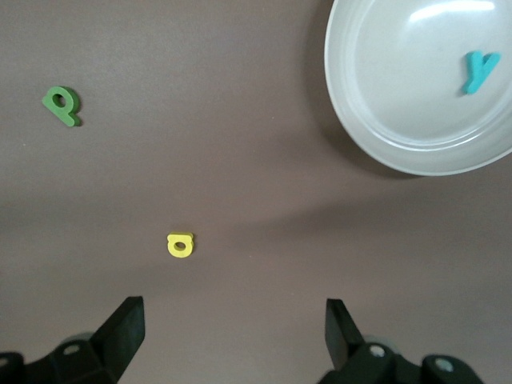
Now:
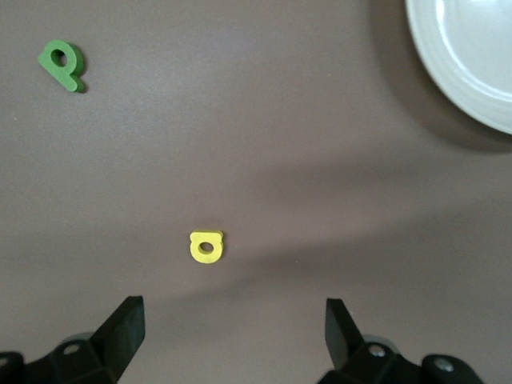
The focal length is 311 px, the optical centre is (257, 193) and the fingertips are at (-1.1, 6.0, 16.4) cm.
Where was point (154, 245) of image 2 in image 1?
[139, 243]
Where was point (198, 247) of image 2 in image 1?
[173, 245]
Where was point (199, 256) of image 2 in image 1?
[175, 252]
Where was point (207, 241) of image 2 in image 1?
[180, 241]
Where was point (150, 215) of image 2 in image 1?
[135, 221]
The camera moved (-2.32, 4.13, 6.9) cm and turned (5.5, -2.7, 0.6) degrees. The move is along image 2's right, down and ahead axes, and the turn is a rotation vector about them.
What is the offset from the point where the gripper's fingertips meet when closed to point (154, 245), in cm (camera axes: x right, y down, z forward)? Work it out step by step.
Same point in image 1: (139, 243)
Lens distortion: small
With the camera's turn undone = (139, 243) rotated by (-5.5, 2.7, -0.6) degrees = (154, 274)
Parallax in y = 274 - 245 = 29 px
Pixels from centre = 274 - 193 = 81 px
Depth = (focal length * move down - pixels from centre * move ahead) / parallax = (311 * 4.13 - 81 * 6.9) / 29 = (1284.43 - 558.9) / 29 = 725.53 / 29 = 25.0 cm
Right of the camera = (x - centre x) * depth / focal length = (154 - 257) * 25.0 / 311 = -8.3 cm
Down from the camera = (y - centre y) * depth / focal length = (245 - 193) * 25.0 / 311 = 4.2 cm
Offset = (right, down, depth) - fingertips = (-8.3, 4.2, 25.0) - (-1.1, 6.0, 16.4) = (-7.2, -1.8, 8.6) cm
Between the fingers? no
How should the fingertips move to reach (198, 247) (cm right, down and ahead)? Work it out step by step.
Same point in image 1: (173, 245)
Lens distortion: small
With the camera's turn undone = (173, 245) rotated by (-5.5, 2.7, -0.6) degrees = (188, 276)
Parallax in y = 276 - 247 = 29 px
Pixels from centre = 276 - 193 = 83 px
Depth = (focal length * move down - pixels from centre * move ahead) / parallax = (311 * 4.13 - 83 * 6.9) / 29 = (1284.43 - 572.7) / 29 = 711.73 / 29 = 24.5 cm
Right of the camera = (x - centre x) * depth / focal length = (198 - 257) * 24.5 / 311 = -4.6 cm
Down from the camera = (y - centre y) * depth / focal length = (247 - 193) * 24.5 / 311 = 4.3 cm
Offset = (right, down, depth) - fingertips = (-4.6, 4.3, 24.5) - (-1.1, 6.0, 16.4) = (-3.5, -1.7, 8.1) cm
Between the fingers? no
